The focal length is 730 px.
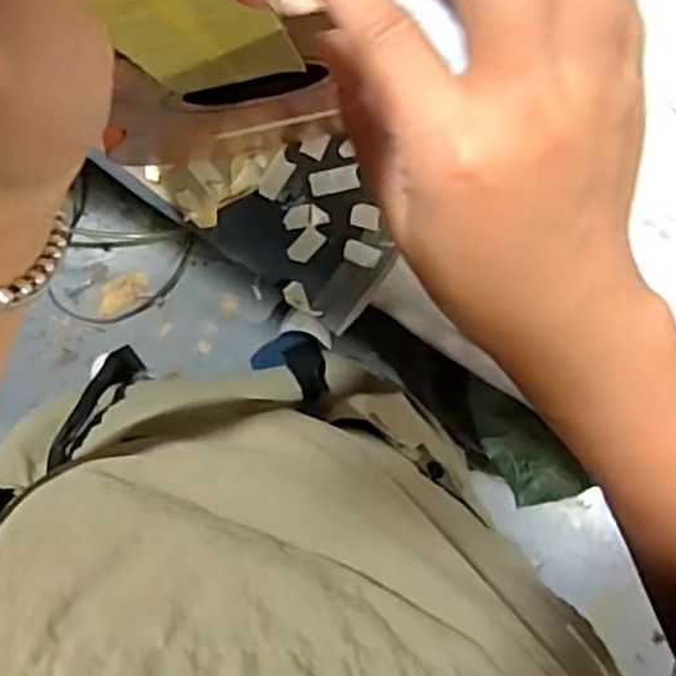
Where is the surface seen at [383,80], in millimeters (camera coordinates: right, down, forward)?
(11, -67, 187)

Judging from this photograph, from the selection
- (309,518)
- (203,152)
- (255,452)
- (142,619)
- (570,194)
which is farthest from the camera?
(203,152)

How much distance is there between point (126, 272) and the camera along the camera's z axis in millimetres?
1215

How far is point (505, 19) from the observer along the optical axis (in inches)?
6.86

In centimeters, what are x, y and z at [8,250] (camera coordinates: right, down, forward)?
(-7.7, -2.1, 16.4)

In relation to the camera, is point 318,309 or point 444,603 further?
point 318,309

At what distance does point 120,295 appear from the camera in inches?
48.00

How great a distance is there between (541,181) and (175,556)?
13.9 cm

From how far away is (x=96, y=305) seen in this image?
121.5 cm

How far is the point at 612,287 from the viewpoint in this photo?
21.4 cm

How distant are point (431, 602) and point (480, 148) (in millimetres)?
125

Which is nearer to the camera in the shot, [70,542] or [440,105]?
[440,105]

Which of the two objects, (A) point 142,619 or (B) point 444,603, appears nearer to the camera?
(A) point 142,619

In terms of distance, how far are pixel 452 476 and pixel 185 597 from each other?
12.30 inches

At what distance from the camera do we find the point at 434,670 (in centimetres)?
18.7

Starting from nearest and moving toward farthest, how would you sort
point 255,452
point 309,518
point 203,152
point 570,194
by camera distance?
point 570,194 < point 309,518 < point 255,452 < point 203,152

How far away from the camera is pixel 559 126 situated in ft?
0.612

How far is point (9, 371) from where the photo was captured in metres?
1.200

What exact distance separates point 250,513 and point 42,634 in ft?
0.269

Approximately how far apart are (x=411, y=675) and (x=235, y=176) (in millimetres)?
361

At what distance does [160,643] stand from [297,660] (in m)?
0.032

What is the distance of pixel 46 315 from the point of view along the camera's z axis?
118.9 cm

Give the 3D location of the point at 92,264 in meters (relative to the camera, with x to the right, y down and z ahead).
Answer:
(-0.419, -0.126, 1.205)
